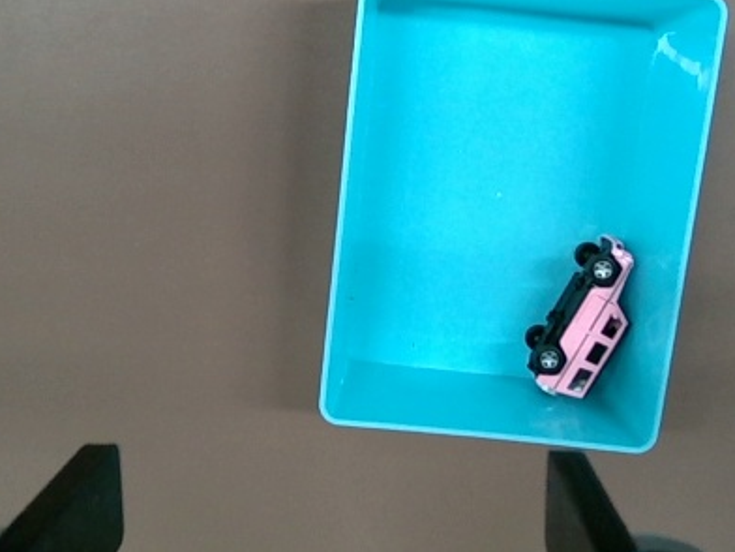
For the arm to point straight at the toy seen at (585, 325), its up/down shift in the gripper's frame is 3.3 inches down.
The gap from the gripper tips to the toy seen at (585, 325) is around 16.8 inches.
